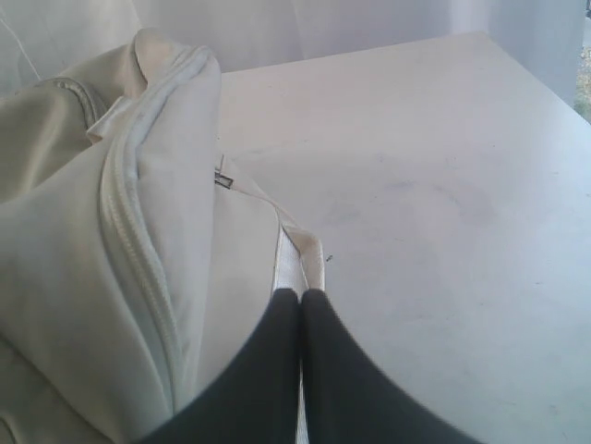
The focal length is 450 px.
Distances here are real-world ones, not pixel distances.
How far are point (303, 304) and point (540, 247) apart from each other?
284 millimetres

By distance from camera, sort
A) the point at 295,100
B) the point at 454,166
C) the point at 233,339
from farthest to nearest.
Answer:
the point at 295,100
the point at 454,166
the point at 233,339

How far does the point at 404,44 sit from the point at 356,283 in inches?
19.33

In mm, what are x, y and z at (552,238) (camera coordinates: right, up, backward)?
(187, -25, -334)

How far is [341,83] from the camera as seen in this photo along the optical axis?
0.618 meters

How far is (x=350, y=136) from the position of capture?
50.0 cm

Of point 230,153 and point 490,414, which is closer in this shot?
point 490,414

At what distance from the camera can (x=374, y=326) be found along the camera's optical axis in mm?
299

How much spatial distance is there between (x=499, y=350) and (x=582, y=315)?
5.8cm

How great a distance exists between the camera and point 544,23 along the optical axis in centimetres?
70.9

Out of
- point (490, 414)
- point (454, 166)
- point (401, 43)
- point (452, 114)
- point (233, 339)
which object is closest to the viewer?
point (490, 414)

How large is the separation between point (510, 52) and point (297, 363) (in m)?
0.791

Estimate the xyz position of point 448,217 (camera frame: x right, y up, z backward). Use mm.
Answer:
(124, -11, -371)

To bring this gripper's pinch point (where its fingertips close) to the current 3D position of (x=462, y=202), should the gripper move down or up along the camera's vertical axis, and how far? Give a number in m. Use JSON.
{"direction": "up", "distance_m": 0.035}

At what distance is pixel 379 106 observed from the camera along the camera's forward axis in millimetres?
545

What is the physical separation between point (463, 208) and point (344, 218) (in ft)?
0.318

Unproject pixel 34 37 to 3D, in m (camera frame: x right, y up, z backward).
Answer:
(-0.441, 0.282, -0.779)

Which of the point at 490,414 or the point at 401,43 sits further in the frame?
the point at 401,43

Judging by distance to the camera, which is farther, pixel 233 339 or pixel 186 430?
pixel 233 339

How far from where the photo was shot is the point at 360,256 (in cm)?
35.1

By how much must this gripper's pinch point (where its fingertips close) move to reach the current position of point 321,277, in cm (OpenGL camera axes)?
(1.8, -1.9, -20.6)

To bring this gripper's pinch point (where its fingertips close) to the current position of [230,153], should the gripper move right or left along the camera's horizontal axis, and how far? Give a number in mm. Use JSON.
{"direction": "left", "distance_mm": 74}

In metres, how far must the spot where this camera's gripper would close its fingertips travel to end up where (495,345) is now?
0.200

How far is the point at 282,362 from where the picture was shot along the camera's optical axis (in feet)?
0.267

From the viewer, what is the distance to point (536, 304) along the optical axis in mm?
292

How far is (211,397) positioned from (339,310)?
25.0 cm

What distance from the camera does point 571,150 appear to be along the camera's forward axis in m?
0.415
